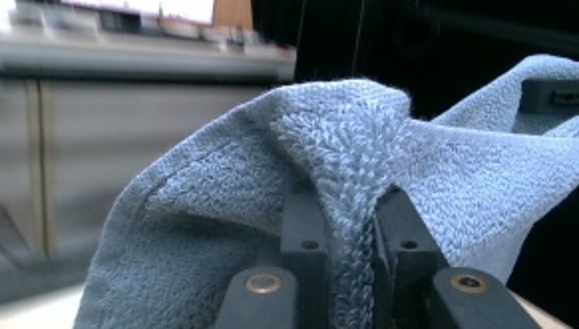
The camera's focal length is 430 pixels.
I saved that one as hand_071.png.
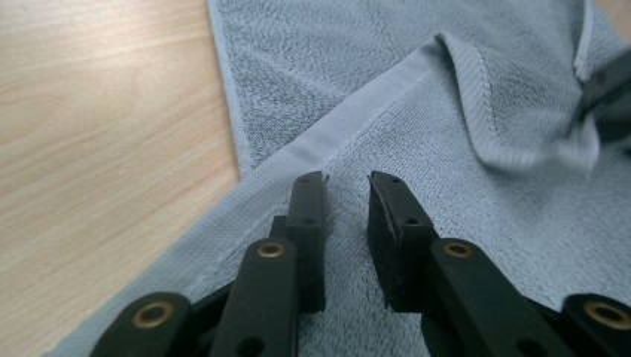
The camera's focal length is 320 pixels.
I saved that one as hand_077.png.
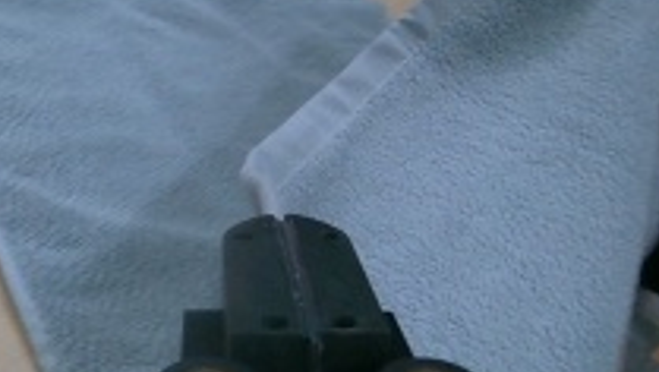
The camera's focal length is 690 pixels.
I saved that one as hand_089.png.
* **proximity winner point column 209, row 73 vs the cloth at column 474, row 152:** cloth at column 474, row 152
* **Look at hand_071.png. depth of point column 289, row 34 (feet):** 5.3
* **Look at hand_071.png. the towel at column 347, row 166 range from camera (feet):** 0.3
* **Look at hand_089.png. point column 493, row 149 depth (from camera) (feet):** 0.8
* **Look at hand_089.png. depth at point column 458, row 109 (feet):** 0.8
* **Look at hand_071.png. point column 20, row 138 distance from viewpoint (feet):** 4.3
